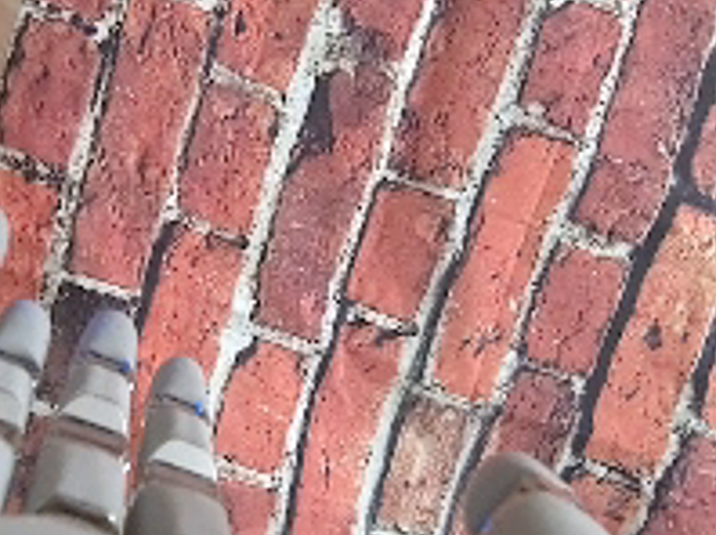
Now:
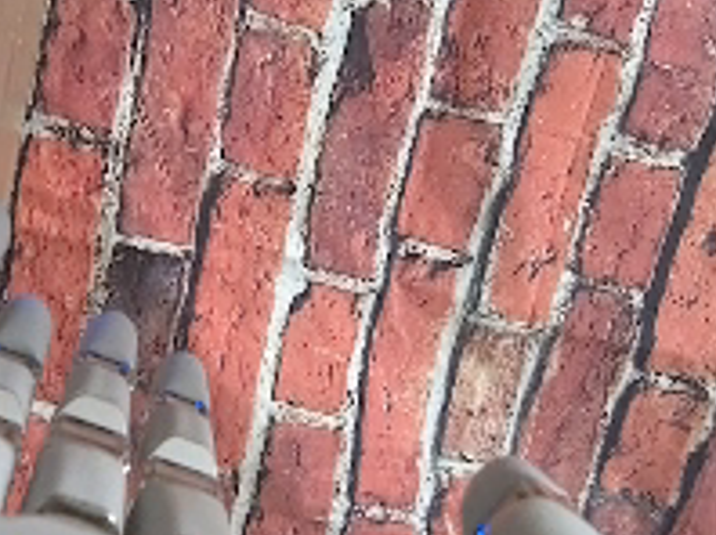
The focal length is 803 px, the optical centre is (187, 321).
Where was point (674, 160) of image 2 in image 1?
[620, 253]
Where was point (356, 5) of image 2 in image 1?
[320, 70]
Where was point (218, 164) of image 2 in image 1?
[173, 212]
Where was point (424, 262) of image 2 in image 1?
[371, 329]
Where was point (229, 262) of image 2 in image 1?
[176, 310]
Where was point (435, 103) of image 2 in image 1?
[392, 173]
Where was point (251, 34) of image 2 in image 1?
[215, 87]
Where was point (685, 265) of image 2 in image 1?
[626, 357]
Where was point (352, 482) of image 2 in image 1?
out of view
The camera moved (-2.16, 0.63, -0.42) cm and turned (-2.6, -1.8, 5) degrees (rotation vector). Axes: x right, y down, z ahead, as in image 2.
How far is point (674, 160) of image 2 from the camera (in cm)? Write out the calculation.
Same point in image 1: (620, 253)
Lens distortion: small, but non-square pixels can throw off triangulation
Depth: about 57.5 cm
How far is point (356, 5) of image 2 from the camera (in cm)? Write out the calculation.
Same point in image 1: (320, 70)
Lens distortion: small, but non-square pixels can throw off triangulation
Depth: about 55.2 cm
